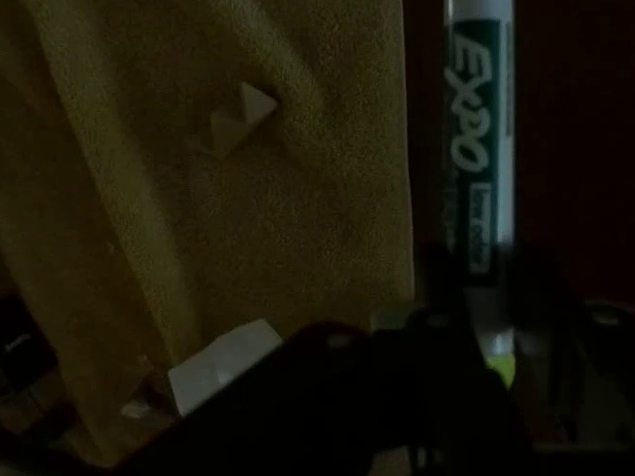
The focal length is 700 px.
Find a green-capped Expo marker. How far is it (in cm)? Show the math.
Location: (476, 45)
Edges: (443, 124), (513, 123)
Apparent size = sqrt((513 - 443)^2 + (124 - 123)^2) = 70 px
True size ≈ 1.7 cm
Depth = focal length * true size / apparent size = 700 * 1.7 / 70 = 17.0 cm
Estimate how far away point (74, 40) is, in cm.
45.0
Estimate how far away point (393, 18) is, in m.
0.39
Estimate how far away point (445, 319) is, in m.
0.13
